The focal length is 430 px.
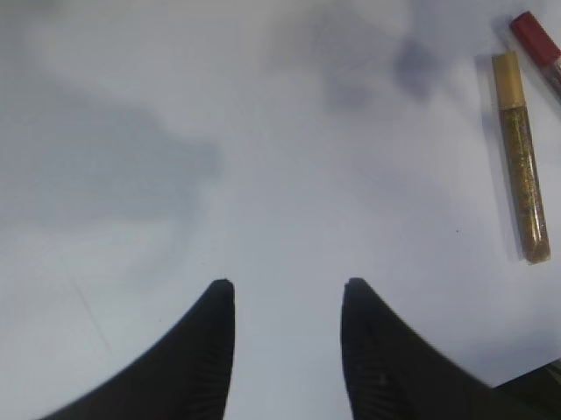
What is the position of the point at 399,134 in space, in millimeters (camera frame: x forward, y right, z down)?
(256, 70, -37)

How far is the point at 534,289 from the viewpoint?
279 millimetres

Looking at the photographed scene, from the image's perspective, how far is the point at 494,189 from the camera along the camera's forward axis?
268 mm

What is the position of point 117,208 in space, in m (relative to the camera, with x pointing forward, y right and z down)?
(0.239, -0.090, 0.007)

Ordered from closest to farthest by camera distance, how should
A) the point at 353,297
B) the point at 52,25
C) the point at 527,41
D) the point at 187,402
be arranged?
the point at 187,402 → the point at 353,297 → the point at 52,25 → the point at 527,41

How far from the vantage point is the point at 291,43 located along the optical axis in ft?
0.797

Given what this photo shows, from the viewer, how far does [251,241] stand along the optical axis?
0.824 feet

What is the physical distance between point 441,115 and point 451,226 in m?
0.068

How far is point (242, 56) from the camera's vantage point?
0.788 feet

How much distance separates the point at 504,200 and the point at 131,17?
0.242m

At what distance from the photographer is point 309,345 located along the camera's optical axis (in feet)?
0.863

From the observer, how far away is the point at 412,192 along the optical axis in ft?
0.856

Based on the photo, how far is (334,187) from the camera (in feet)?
0.834

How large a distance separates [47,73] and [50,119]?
0.95 inches

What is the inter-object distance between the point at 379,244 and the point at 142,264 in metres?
0.140

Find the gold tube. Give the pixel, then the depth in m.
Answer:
[519,157], 0.258 m

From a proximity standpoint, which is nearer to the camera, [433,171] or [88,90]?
[88,90]

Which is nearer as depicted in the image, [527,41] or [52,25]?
[52,25]
